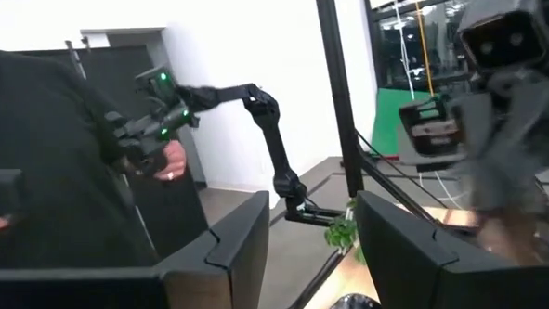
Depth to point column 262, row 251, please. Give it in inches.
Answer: Depth: 3.6 inches.
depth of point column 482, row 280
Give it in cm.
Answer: The camera is 4.6 centimeters from point column 482, row 280.
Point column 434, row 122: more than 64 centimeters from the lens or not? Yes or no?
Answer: No
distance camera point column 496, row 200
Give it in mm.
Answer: Roughly 180 millimeters from the viewpoint.
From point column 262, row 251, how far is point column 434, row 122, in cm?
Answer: Just about 23.1 centimeters.
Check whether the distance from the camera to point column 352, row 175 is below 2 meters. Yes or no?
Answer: Yes
